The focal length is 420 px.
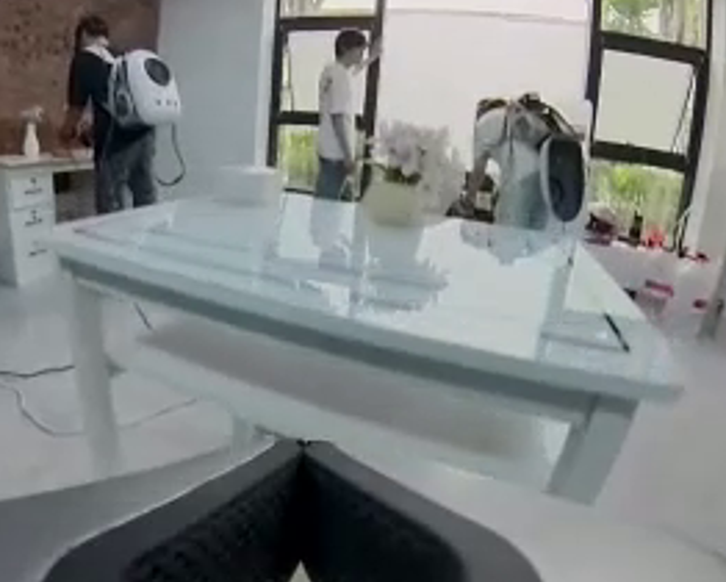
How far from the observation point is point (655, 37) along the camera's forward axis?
8.352 feet

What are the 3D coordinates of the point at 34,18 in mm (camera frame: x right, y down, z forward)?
(-2236, -1853, 1984)

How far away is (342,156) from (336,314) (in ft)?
8.045

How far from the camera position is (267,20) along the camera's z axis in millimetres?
3015

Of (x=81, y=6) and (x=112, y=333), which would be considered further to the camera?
(x=81, y=6)

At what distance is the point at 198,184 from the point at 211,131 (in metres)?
0.515

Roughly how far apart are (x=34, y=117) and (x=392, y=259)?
2884mm

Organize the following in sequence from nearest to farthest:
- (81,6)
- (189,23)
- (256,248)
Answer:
(256,248) < (81,6) < (189,23)

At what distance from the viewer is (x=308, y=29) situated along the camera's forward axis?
313.8cm

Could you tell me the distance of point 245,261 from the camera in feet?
1.646

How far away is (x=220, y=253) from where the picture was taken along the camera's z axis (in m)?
0.524

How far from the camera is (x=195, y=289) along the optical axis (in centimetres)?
42.6

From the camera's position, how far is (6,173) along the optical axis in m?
1.741

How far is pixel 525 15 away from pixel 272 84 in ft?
7.124

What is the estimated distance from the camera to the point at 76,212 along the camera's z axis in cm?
272.7

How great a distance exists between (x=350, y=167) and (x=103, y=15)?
94.78 inches

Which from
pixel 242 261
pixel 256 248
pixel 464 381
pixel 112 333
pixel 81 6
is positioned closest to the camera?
pixel 464 381

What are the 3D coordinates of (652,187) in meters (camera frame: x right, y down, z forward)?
(2.314, -0.759, 2.977)

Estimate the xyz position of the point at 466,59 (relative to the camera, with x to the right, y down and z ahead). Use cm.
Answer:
(85.9, -179.1, 298.4)

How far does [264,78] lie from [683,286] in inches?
138.08

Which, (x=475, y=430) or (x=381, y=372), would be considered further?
(x=475, y=430)

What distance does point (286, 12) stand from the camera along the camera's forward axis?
122.94 inches

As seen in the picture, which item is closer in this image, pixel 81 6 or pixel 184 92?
pixel 81 6
